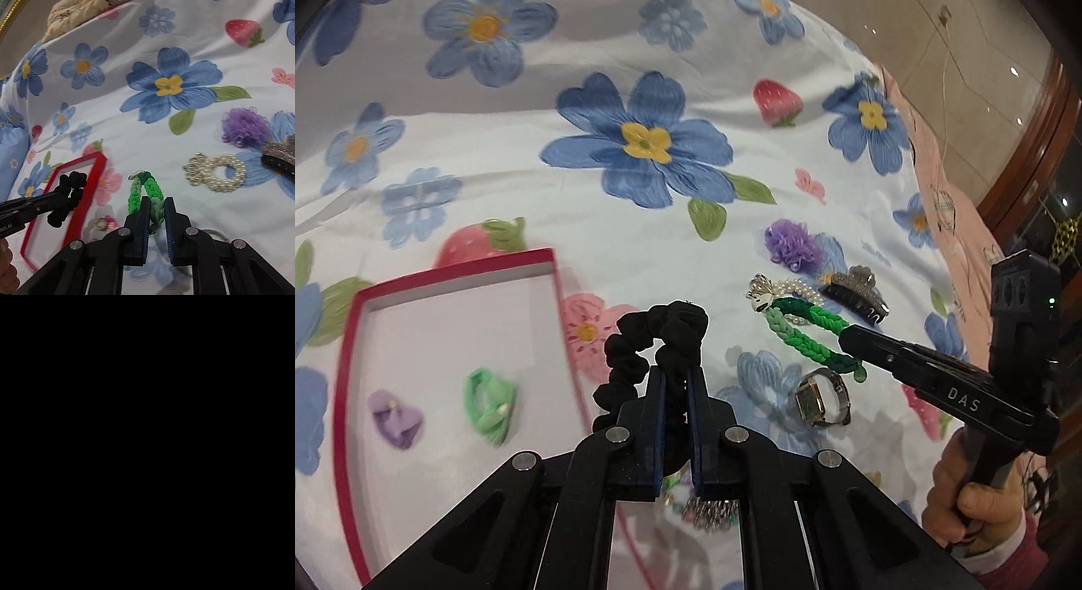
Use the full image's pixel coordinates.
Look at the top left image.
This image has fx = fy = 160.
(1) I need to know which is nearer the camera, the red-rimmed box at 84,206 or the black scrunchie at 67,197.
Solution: The black scrunchie is nearer the lens.
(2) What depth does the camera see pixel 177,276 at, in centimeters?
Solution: Depth: 12.8 cm.
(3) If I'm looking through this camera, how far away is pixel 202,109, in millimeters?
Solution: Around 293 mm.
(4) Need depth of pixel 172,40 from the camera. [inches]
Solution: Maybe 14.8 in.
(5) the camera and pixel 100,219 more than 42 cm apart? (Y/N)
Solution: N.
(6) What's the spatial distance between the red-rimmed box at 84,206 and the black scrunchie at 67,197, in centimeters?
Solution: Just about 8.0 cm.
